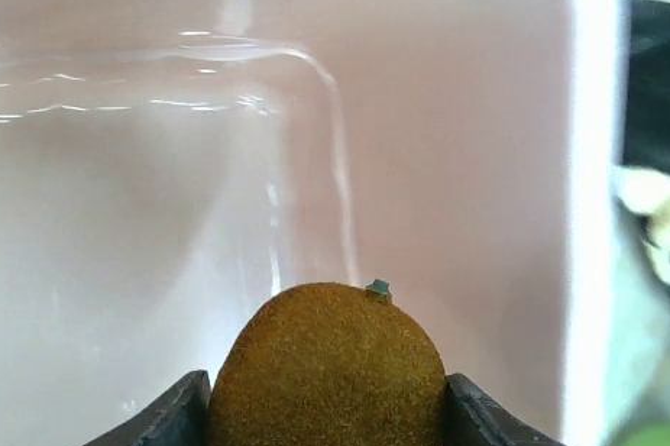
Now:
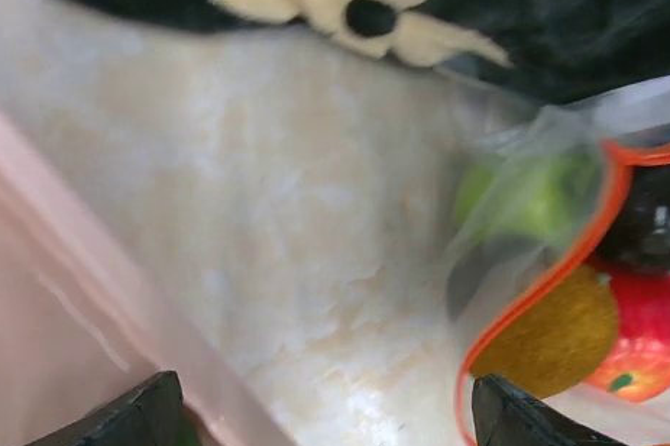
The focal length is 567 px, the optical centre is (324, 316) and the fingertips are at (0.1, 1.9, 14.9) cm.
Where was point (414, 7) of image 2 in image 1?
out of view
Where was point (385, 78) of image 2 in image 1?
[650, 298]
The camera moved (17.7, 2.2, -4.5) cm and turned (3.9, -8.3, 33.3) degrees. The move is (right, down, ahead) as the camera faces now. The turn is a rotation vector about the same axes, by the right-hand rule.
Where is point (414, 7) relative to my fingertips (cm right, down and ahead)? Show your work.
In image 1: out of view, so can't triangulate
Depth by eye ≈ 28.0 cm
Right of the camera ≈ 4.5 cm
Down from the camera ≈ -15.4 cm
From the fingertips = (right, down, depth) − fingertips = (4.5, -15.4, 28.0) − (0.1, 1.9, 14.9) = (4.4, -17.3, 13.1) cm
Between the fingers? no
